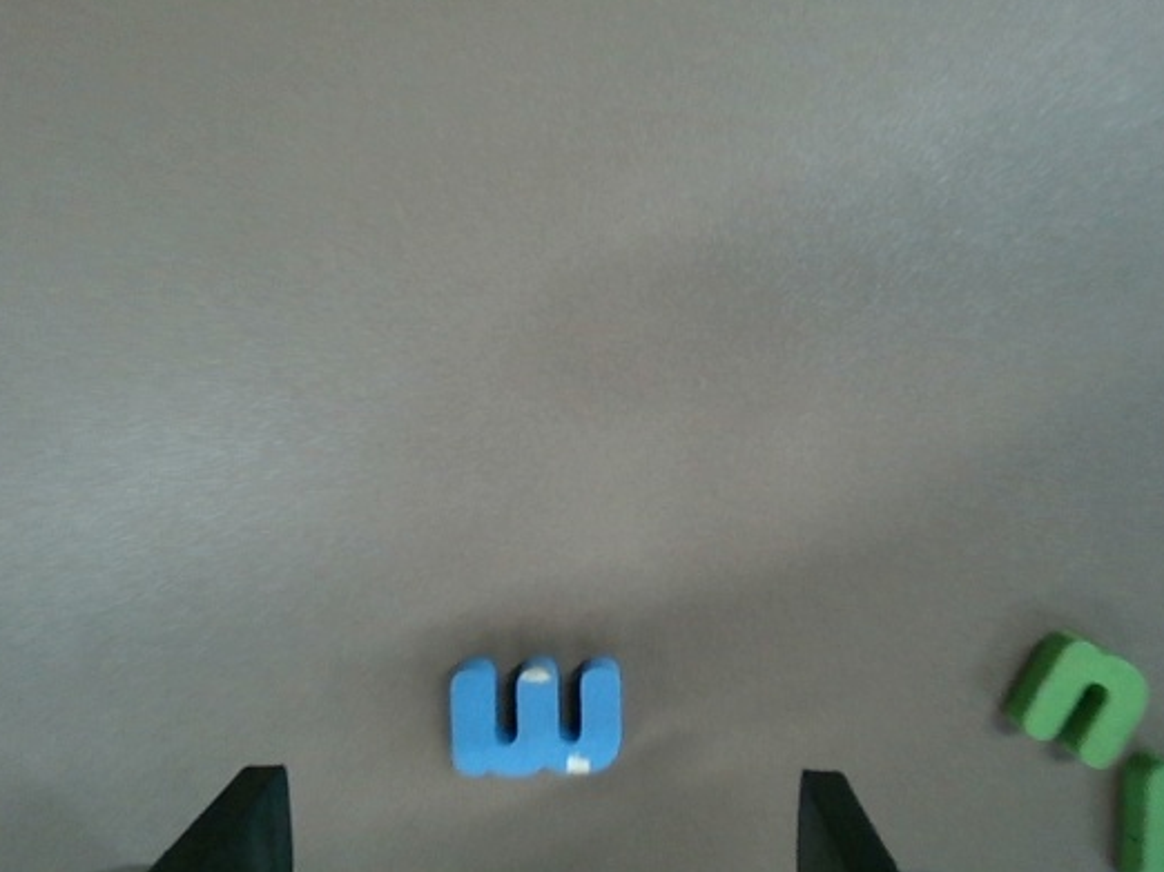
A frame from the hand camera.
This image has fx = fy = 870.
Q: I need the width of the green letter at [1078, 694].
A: Approx. 2.5 cm.
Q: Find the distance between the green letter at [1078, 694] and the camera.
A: Approx. 18.5 cm.
